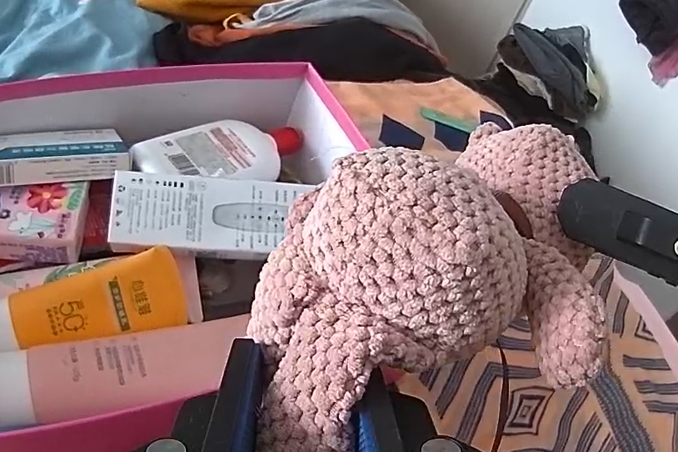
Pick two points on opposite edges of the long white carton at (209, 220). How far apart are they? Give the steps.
Physical size ≈ 4.6 cm
Edge pixels: (207, 254), (212, 179)
Apparent size = √((212 - 207)² + (254 - 179)²) = 75 px
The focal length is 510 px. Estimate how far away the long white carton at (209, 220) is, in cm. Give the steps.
Distance = focal length · physical size / apparent size = 510 · 4.6 / 75 = 31.3 cm
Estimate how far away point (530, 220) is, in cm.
14.3
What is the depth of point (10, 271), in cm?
28.8
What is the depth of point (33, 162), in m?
0.291
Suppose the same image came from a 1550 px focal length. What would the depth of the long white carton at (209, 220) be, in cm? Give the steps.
Distance = focal length · physical size / apparent size = 1550 · 4.6 / 75 = 95.1 cm
